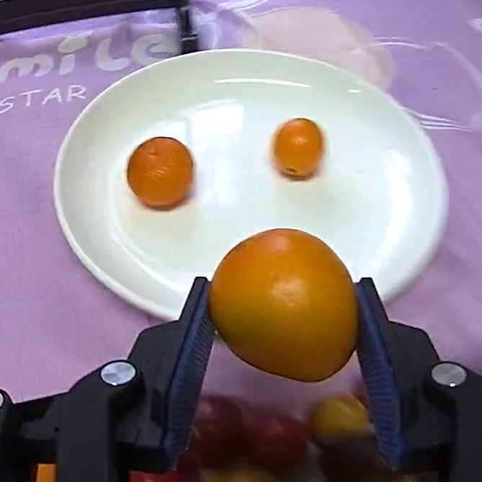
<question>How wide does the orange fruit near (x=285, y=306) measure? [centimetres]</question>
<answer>about 3.7 centimetres</answer>
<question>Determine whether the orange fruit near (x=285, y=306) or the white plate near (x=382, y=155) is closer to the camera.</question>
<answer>the orange fruit</answer>
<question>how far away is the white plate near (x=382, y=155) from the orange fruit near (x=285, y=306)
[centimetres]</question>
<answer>about 25.1 centimetres</answer>
